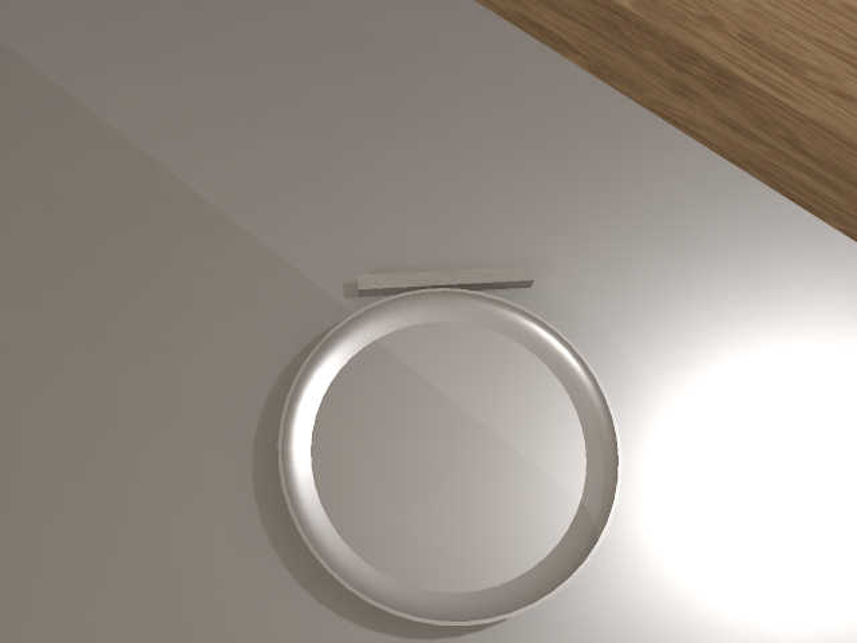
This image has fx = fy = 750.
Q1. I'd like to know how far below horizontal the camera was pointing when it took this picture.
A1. around 64 deg

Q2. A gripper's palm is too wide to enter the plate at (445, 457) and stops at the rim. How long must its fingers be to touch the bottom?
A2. around 13 millimeters

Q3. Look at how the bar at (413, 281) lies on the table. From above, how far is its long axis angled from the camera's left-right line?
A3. around 6 deg

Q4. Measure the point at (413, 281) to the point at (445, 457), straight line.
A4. around 120 millimeters

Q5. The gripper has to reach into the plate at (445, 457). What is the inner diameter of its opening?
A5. around 203 millimeters

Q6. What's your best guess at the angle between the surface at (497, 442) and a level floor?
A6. around 0 deg

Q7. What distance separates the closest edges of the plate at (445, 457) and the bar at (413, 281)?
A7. around 7 millimeters

